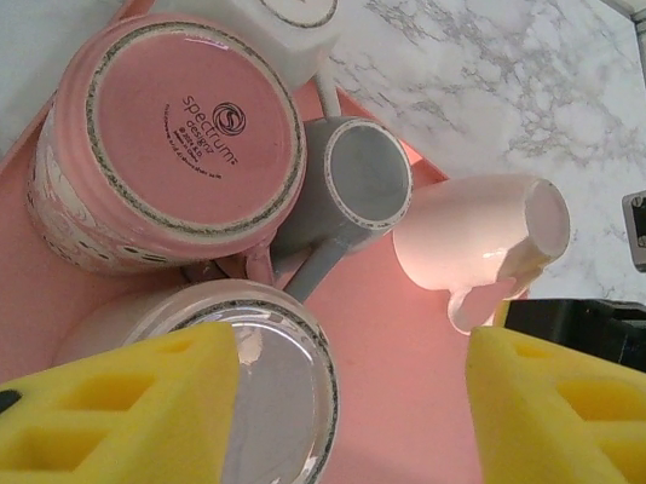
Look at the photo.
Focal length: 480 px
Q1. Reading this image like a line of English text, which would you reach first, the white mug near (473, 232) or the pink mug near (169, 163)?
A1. the pink mug

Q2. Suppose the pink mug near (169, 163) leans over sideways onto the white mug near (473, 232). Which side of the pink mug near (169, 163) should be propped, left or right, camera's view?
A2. right

